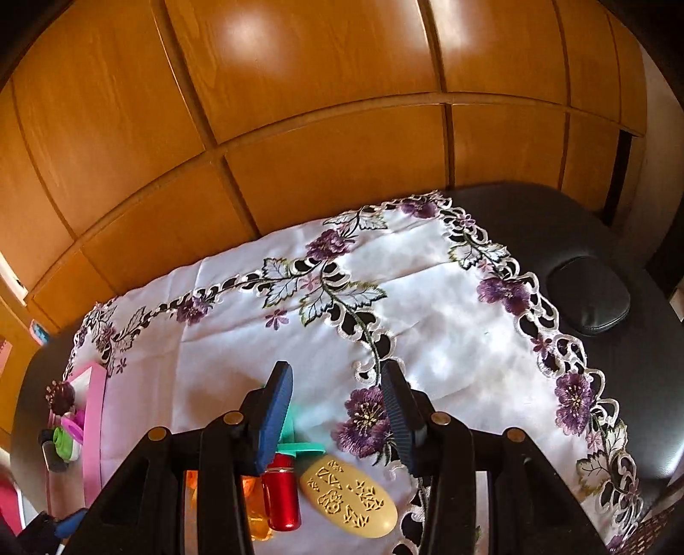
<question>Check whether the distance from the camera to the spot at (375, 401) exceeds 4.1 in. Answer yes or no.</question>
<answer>yes</answer>
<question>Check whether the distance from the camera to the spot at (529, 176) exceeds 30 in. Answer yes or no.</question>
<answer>no</answer>
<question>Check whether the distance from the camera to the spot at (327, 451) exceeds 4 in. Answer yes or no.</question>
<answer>yes</answer>
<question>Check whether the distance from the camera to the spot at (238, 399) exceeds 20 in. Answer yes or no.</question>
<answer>no</answer>
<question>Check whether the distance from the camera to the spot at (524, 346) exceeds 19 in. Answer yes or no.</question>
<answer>no</answer>
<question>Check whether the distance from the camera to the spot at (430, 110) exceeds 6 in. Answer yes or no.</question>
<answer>yes</answer>
